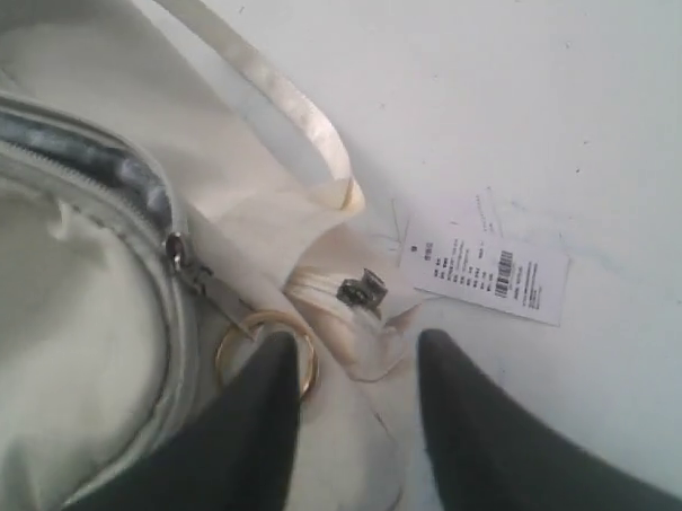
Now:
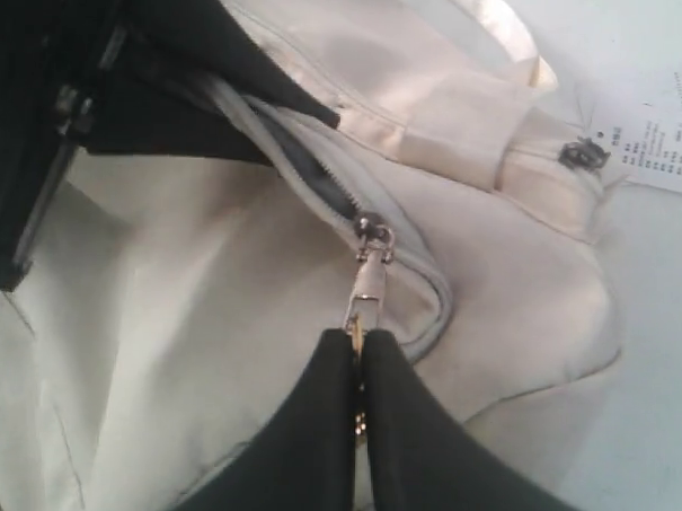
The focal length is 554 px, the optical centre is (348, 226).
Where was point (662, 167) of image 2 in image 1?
[467, 282]
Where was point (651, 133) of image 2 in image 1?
[457, 250]
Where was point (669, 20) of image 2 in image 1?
[471, 149]
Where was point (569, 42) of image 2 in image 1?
[388, 161]
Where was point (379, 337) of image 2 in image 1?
on the gripper
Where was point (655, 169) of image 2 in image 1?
[462, 284]
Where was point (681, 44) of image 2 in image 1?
[482, 171]
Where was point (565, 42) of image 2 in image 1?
[384, 161]
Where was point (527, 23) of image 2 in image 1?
[350, 140]
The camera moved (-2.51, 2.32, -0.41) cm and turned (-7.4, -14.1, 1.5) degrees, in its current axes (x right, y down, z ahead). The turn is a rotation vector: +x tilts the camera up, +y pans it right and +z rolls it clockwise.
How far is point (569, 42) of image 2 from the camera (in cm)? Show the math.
Match in image 1: (388, 161)
Lens distortion: small
Corrected for the turn = (388, 161) rotated by (7.4, 14.1, -1.5) degrees = (531, 78)
Disparity in x = 531 − 569 = -38 px
Pixels from centre = 531 − 348 = 183 px
Depth = (focal length × move right − pixels from centre × move ahead) ÷ disparity = (554 × (-2.51) − 183 × (-0.41)) ÷ (-38) = (-1390.54 − (-75.03)) ÷ (-38) = -1315.51 ÷ (-38) = 34.6 cm
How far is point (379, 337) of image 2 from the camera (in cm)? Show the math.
Match in image 1: it moves with the camera, so can't triangulate
Depth by eye ≈ 11.2 cm
